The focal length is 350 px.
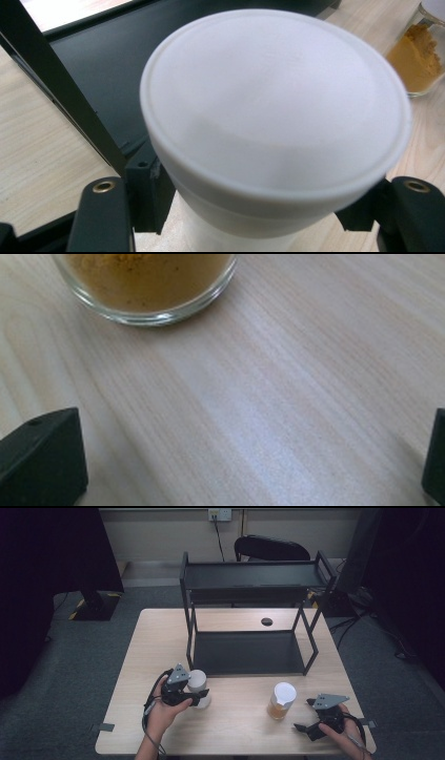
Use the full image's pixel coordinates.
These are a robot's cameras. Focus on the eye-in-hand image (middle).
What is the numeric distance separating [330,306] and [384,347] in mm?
30

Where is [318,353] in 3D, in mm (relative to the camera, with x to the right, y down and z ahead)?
(40, -11, 146)

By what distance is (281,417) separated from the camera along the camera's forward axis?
134 millimetres

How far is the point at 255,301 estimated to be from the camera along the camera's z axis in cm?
16.1

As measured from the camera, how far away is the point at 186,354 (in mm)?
148

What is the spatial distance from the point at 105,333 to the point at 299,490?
0.104 metres

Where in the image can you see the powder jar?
(148, 255)

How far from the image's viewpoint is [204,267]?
143 millimetres

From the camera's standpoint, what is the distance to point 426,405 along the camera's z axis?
0.135 metres

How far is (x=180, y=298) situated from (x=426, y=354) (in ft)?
0.346

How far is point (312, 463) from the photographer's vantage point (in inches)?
4.91

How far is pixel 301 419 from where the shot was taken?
0.133 meters

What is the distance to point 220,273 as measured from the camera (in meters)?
0.153

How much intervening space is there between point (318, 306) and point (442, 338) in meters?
0.054

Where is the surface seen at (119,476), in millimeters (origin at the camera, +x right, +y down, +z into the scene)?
(-37, 34, 123)

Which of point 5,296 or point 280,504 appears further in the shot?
point 5,296
